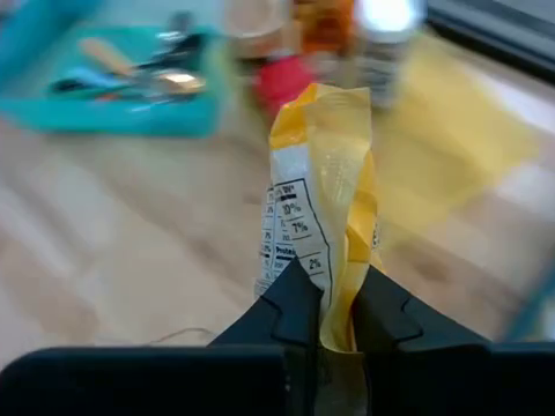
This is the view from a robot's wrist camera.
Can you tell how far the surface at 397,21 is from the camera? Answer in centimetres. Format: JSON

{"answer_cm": 29.5}

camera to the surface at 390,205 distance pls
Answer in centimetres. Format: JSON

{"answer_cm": 35.1}

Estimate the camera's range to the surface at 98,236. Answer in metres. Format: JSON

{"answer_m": 0.387}

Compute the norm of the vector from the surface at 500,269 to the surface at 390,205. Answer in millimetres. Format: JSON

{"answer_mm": 108}

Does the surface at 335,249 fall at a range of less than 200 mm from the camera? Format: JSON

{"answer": true}

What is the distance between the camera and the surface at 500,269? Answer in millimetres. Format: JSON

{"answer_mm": 312}

